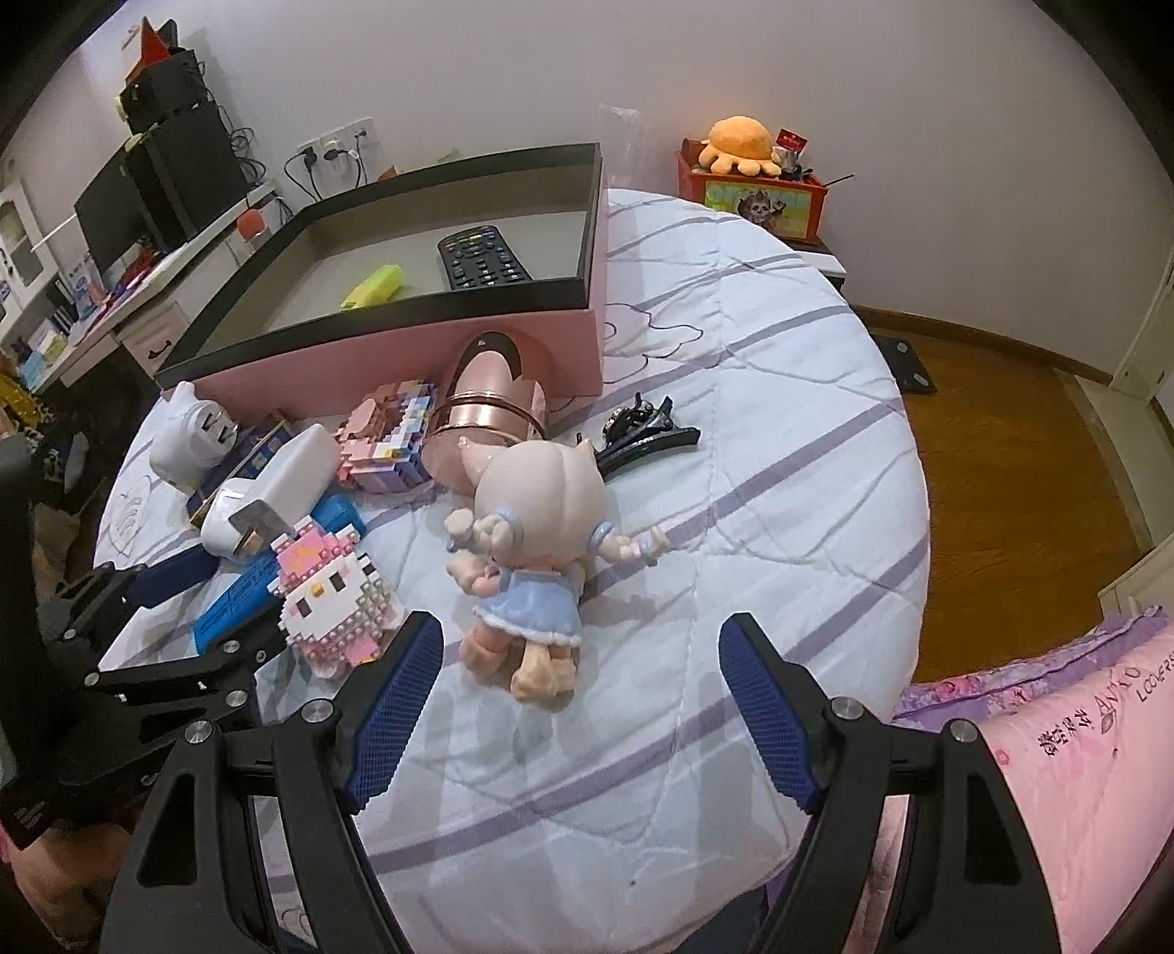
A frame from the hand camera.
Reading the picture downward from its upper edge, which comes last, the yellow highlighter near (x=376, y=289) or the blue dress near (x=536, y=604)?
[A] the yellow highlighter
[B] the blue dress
B
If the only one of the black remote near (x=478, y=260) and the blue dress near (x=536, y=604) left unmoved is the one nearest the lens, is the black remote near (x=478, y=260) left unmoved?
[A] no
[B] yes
A
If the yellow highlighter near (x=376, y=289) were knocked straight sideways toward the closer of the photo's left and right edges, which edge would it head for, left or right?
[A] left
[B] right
A
